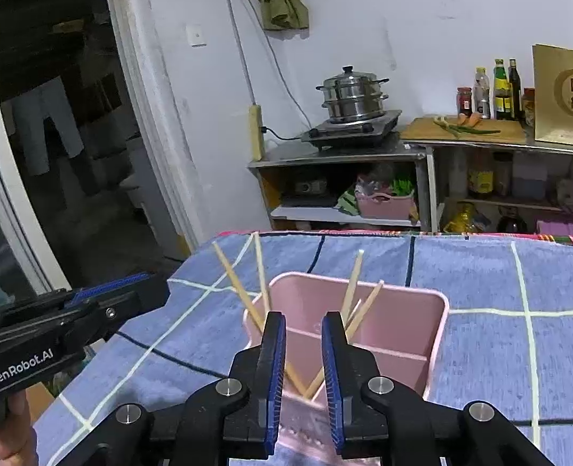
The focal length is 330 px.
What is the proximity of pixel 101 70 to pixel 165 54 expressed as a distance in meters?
1.997

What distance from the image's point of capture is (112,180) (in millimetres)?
3047

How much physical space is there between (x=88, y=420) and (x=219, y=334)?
0.231 metres

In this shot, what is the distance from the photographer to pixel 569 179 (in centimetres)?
97.2

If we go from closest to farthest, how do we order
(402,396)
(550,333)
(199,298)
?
(402,396) → (550,333) → (199,298)

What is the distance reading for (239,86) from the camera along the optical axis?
129.2 cm

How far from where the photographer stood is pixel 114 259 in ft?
8.318

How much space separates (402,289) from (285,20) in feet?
5.148

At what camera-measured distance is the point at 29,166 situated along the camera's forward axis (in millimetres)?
1954

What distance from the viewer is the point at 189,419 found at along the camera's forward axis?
0.212 feet

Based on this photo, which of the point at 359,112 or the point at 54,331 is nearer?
the point at 54,331

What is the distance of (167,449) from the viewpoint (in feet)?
0.204

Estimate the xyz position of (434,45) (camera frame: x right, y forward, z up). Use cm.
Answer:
(63.3, 116.0, 82.5)

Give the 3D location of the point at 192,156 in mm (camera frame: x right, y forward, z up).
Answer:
(-352, 1168, 284)

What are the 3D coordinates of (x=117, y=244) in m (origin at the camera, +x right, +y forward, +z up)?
(-1.602, 2.811, -0.103)

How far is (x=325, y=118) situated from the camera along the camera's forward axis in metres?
1.629

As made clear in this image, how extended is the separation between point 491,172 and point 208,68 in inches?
48.41

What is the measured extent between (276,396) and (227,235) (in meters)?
0.639

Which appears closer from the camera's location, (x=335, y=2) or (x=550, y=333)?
(x=550, y=333)

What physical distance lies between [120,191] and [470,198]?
311.0 cm

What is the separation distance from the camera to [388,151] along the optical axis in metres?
1.071

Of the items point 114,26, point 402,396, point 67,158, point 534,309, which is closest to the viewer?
point 402,396

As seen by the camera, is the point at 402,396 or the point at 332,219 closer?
the point at 402,396
